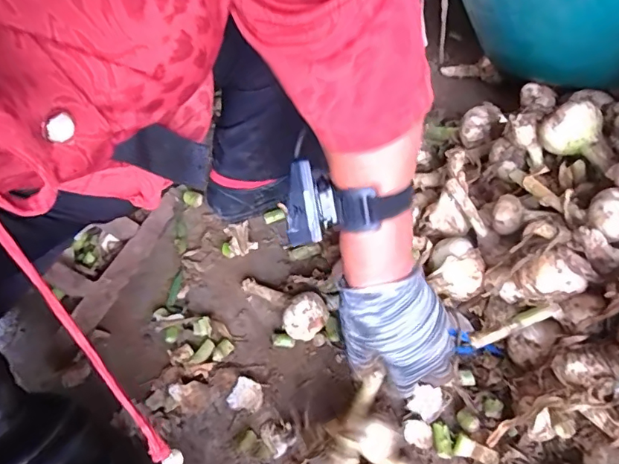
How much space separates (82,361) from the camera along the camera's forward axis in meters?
0.542

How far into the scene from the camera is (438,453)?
45.0 cm

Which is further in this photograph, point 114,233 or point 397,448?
point 114,233

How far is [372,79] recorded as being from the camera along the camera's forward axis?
31.5 cm

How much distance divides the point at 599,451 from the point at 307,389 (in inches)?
10.56

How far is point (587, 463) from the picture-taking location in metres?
0.406

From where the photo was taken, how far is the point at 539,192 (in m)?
0.463

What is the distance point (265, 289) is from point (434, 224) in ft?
0.696

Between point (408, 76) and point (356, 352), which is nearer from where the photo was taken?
point (408, 76)

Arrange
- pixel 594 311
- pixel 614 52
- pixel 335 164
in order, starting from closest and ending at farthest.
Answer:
pixel 335 164
pixel 594 311
pixel 614 52

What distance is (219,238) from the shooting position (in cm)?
66.2

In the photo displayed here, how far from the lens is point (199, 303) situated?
59.4cm

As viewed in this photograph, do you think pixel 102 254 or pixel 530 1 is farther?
pixel 102 254

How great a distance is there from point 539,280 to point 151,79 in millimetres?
356

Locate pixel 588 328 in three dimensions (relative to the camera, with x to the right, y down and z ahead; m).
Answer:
(0.244, 0.085, 0.416)

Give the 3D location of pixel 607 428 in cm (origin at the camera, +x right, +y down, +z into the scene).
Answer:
(23.0, 15.2, 36.5)

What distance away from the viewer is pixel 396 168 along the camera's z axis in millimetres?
360

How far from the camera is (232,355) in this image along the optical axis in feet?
1.767

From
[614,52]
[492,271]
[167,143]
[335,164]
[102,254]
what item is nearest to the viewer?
[167,143]

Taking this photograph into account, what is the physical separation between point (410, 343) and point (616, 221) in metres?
0.200

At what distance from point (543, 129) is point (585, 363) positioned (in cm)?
23.7

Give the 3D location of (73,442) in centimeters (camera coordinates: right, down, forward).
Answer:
(-17.7, 15.8, 36.8)

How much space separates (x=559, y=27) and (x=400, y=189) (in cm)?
33.7
